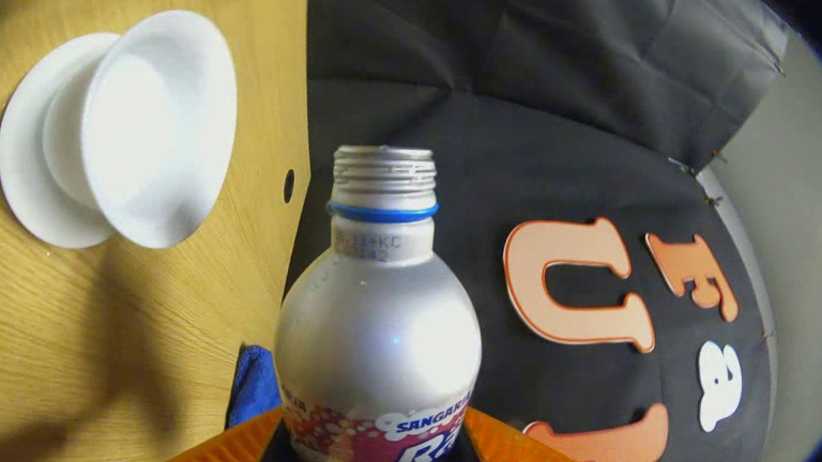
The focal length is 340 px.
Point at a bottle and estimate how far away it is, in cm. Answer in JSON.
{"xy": [377, 338], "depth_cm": 7.5}
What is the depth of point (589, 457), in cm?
35.9
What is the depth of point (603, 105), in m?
0.675
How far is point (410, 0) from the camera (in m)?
0.589
